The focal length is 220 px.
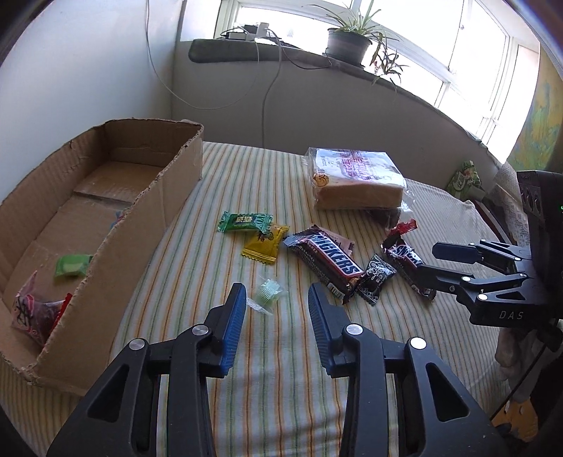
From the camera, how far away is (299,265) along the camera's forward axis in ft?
0.586

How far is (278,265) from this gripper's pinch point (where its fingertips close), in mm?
45

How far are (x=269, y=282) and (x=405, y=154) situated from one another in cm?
78.8

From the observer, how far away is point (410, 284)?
0.185 m

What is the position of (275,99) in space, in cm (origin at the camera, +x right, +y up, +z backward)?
(-0.4, 38.5, -53.6)

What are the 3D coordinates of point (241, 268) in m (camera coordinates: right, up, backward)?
(-0.028, -0.026, -0.165)

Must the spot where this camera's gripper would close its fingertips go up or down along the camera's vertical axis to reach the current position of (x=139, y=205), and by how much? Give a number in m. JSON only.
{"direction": "up", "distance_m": 0.051}

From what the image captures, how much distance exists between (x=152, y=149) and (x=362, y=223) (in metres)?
0.266

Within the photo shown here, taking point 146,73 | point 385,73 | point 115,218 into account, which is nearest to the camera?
point 115,218

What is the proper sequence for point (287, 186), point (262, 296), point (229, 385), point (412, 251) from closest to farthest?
point (229, 385)
point (262, 296)
point (412, 251)
point (287, 186)

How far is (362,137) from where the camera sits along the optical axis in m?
0.623

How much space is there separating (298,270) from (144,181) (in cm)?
19.1

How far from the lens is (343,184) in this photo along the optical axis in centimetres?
20.8

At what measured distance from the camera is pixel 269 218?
195 mm

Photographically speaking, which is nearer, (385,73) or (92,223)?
(92,223)

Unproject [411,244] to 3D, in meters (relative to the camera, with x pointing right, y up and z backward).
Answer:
(0.167, -0.013, -0.232)

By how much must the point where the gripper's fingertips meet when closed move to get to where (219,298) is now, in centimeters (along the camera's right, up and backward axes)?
(-4.0, -1.0, -1.0)

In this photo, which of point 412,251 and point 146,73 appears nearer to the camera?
point 412,251

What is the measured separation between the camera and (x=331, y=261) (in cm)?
16.3

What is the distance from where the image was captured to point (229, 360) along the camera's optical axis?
73 mm

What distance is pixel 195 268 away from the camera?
0.155 m

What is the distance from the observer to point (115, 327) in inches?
3.96

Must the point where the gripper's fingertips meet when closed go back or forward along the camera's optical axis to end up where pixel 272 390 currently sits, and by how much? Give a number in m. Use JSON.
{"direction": "back", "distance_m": 0.026}

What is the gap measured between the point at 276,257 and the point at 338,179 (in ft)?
0.338

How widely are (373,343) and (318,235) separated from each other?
0.123 m

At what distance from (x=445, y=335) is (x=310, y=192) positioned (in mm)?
222

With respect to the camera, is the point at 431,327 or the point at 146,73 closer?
the point at 431,327
